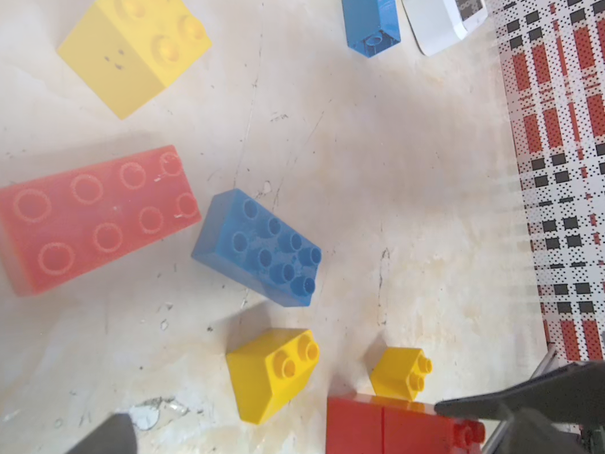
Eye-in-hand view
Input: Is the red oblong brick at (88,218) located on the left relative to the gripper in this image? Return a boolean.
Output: true
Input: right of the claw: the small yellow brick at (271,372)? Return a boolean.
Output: false
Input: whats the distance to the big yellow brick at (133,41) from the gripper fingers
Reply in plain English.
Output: The big yellow brick at (133,41) is located 12.8 cm from the end effector's fingertips.
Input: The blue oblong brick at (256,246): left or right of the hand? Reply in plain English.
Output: Horizontally, the blue oblong brick at (256,246) is offset from the gripper to the left.
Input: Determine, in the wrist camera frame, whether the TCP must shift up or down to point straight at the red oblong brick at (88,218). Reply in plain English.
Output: The gripper, to aim squarely at the red oblong brick at (88,218), must move in the image up.
